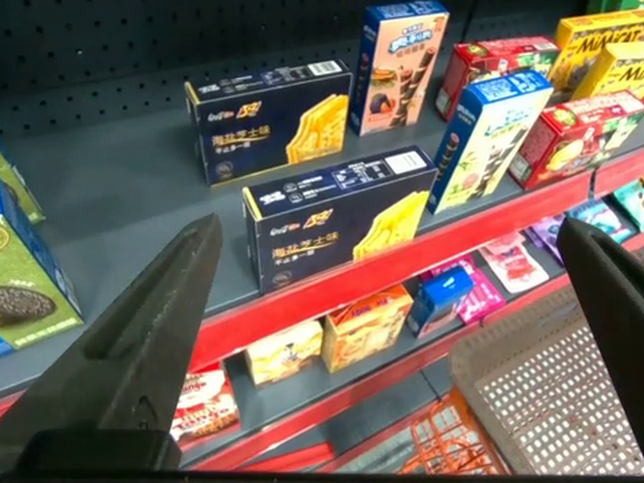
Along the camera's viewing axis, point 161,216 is 18.4in out.
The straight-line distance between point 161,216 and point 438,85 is 17.3in.
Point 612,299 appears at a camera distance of 3.5in.
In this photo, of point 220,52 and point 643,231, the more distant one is point 643,231.
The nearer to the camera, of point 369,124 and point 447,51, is point 369,124.
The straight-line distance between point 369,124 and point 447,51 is 10.4in.
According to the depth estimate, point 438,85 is 25.5in from the camera.
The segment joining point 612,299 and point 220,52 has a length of 22.6in.
